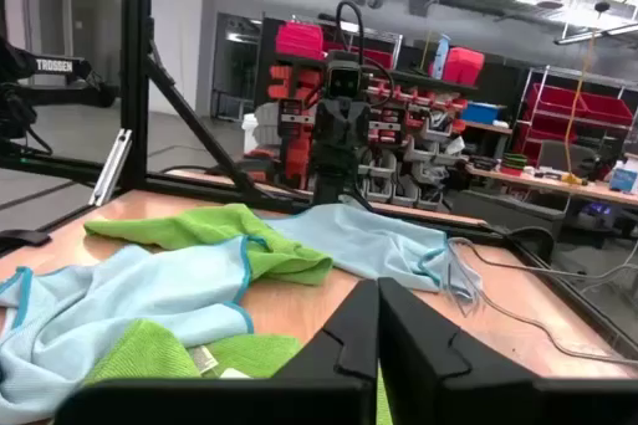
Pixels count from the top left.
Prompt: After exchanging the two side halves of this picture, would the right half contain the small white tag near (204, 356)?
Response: Yes

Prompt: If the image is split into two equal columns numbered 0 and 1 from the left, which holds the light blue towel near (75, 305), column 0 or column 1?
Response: Column 0

